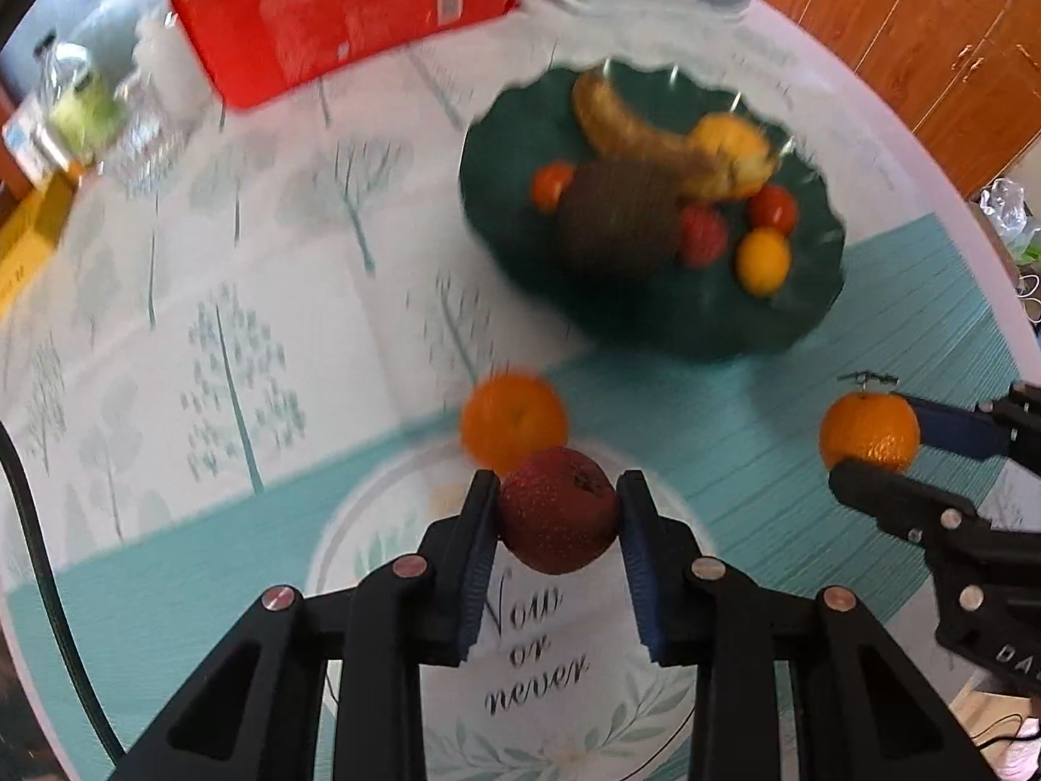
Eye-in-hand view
To get the dark red fruit at (555,503) sliding toward the yellow fruit at (764,253), which side of it do I hit, right or left, camera view?
Answer:
left
Leaving out the nearer of the dark red fruit at (555,503) and the yellow fruit at (764,253) to the camera, is the yellow fruit at (764,253) the one left?
Answer:
yes
In a pixel editor, which arrow, left or right, would you hold to drag a marker placed on the dark red fruit at (555,503) over to the yellow fruit at (764,253)?
Answer:
right
Suppose the yellow fruit at (764,253) and the dark red fruit at (555,503) were aligned directly in front of the lens, one behind the other. Which would hide the other, the yellow fruit at (764,253) or the dark red fruit at (555,503)?
Answer:
the dark red fruit
If a horizontal line sweeps up the photo from its bottom edge, which would it touch first, the dark red fruit at (555,503) or the yellow fruit at (764,253)?
Answer:
the dark red fruit
